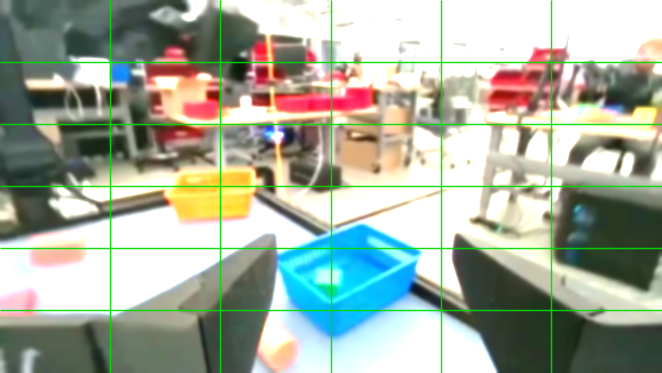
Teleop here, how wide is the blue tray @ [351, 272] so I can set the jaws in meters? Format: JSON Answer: {"answer_m": 0.166}
